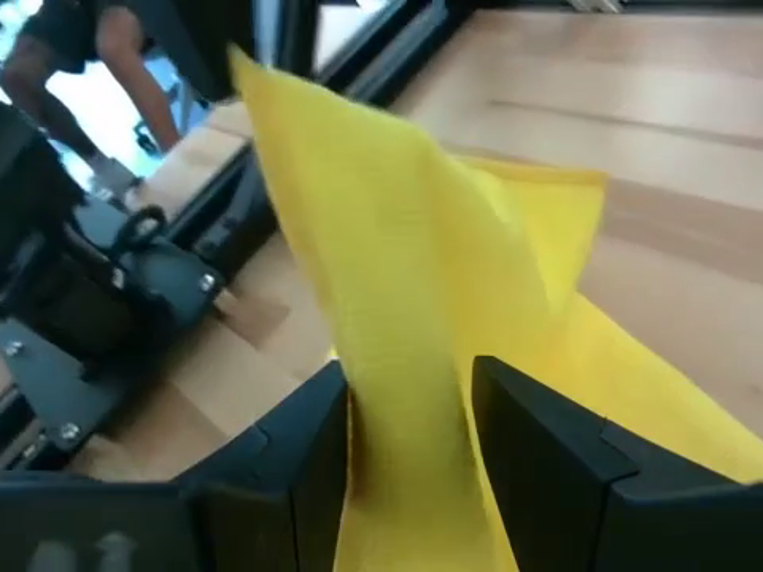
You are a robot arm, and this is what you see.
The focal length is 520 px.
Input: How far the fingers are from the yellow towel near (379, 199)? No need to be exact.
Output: Roughly 4 centimetres.
